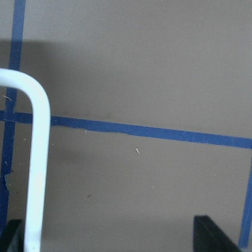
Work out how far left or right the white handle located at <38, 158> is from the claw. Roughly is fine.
Best guess: 0.04 meters left.
